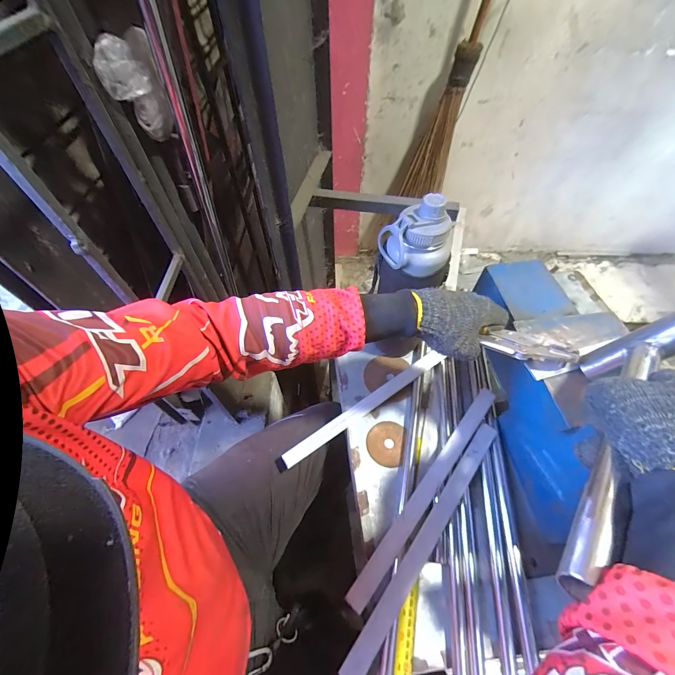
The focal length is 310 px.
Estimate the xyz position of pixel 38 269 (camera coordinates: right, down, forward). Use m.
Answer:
(-0.353, -0.080, 0.370)

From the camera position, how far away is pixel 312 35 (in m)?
0.51

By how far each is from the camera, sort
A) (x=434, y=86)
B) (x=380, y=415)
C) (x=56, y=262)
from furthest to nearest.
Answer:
1. (x=434, y=86)
2. (x=380, y=415)
3. (x=56, y=262)

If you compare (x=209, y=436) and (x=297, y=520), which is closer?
(x=297, y=520)

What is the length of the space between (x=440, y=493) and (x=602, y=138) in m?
1.37

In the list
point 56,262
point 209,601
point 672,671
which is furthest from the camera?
point 56,262

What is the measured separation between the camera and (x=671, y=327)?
0.30 m

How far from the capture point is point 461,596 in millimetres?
403

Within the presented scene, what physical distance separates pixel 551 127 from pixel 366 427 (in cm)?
123.4

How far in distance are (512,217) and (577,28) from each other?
601 millimetres

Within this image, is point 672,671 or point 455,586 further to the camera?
point 455,586

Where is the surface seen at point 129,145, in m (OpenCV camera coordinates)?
(-0.232, -0.214, 0.349)

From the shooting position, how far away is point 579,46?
903mm

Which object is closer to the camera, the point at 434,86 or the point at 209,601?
the point at 209,601

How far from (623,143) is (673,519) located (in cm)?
147.7

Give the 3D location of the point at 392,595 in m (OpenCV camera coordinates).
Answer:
(0.069, 0.327, 0.396)

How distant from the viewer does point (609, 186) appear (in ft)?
4.04

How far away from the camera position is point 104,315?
26.0 cm

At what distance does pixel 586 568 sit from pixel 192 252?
0.54 metres

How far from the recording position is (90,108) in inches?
11.91

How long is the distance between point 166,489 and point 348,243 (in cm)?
127.0

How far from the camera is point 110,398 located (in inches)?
9.72

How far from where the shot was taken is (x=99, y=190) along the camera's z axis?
45.3cm
